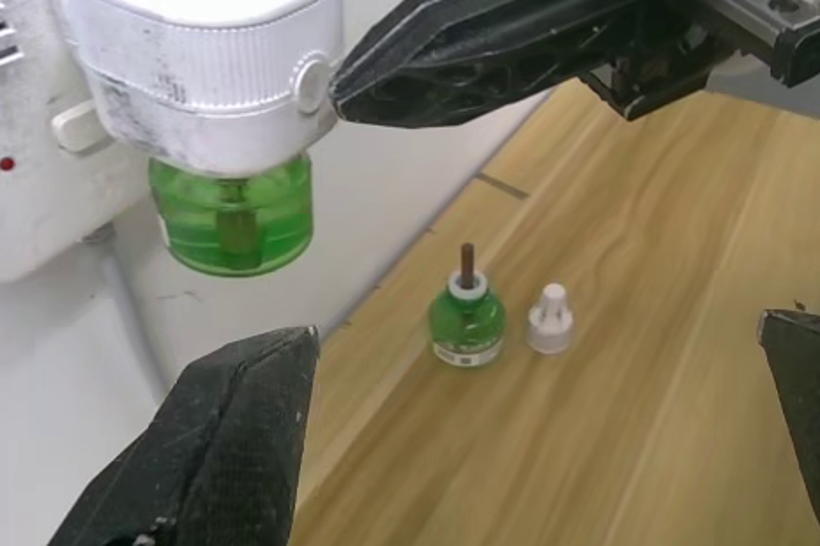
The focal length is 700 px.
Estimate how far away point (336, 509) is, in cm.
34.6
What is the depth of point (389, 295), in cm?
44.1
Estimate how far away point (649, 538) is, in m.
0.344
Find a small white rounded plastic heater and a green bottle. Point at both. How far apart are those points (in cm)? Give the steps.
Small white rounded plastic heater: at (548, 320), depth ≈ 39.3 cm
Green bottle: at (465, 315), depth ≈ 37.6 cm
Offset in the image plane ≈ 4.6 cm
Depth offset = 39.3 - 37.6 = 1.7 cm
Total distance = √(offset in the image plane² + depth offset²) = √(4.6² + 1.7²) = 4.9 cm
